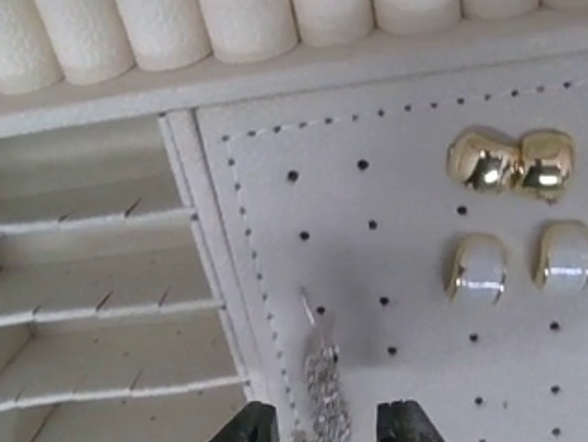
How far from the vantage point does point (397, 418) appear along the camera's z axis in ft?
0.42

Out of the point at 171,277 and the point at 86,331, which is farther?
the point at 86,331

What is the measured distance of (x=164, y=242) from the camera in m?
0.18

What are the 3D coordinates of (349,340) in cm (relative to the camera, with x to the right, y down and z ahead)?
(1.1, 2.3, 15.5)

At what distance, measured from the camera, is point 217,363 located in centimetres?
16.9

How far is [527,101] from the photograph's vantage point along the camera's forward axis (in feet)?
0.43

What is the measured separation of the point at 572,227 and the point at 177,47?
2.95 inches

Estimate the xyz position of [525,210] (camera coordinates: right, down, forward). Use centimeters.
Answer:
(4.2, -0.2, 14.0)

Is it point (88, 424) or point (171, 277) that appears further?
point (88, 424)

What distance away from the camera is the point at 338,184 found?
0.14 m

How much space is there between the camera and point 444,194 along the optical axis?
140 mm

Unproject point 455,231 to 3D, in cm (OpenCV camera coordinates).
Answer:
(3.0, 0.2, 14.3)

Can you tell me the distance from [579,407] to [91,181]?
116mm

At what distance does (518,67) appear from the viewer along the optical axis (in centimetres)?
12.8

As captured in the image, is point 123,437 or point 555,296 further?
point 123,437

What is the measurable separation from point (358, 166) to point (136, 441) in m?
0.09

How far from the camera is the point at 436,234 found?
5.64 inches

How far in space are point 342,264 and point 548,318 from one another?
1.66 inches

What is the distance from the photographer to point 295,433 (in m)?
0.16

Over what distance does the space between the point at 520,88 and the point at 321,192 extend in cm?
3.8

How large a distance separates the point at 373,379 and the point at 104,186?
0.07m
